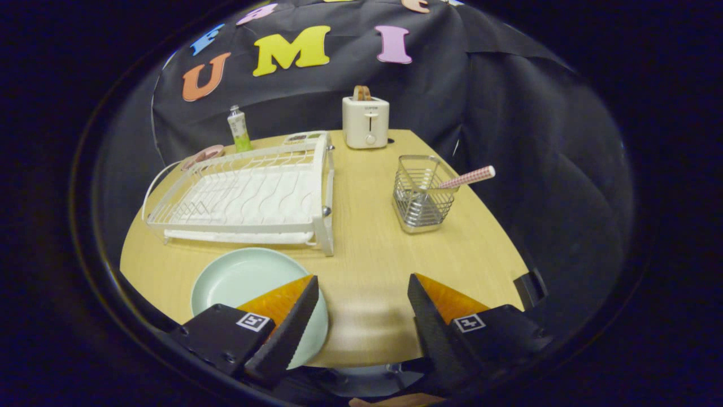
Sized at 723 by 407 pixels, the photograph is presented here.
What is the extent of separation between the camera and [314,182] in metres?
0.206

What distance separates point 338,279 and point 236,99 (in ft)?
3.028

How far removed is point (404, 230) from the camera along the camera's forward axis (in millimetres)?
292

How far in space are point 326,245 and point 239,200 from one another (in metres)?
0.246

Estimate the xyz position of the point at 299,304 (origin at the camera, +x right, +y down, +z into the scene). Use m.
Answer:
(-0.042, 0.068, 0.092)

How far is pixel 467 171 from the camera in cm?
85.8

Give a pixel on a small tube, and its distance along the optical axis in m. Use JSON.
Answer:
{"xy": [238, 129], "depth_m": 0.430}

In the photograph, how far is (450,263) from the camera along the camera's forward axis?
24.1 cm

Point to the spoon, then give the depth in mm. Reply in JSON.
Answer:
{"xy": [466, 178], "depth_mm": 186}

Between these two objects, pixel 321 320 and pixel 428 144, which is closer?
pixel 321 320

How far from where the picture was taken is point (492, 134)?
610 millimetres

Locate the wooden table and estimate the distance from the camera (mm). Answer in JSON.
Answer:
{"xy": [361, 249], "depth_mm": 261}

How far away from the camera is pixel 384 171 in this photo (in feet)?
1.446

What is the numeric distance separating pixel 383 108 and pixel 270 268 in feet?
1.621

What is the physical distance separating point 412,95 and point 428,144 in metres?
0.338

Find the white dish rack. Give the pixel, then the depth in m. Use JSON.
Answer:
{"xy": [248, 195], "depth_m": 0.333}

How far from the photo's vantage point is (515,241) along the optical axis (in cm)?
53.1

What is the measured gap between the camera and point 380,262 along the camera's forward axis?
9.59 inches

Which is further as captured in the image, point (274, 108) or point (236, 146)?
point (274, 108)

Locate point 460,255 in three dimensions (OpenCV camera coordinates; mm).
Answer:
(147, 85, 251)

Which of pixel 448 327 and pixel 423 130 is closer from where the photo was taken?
pixel 448 327
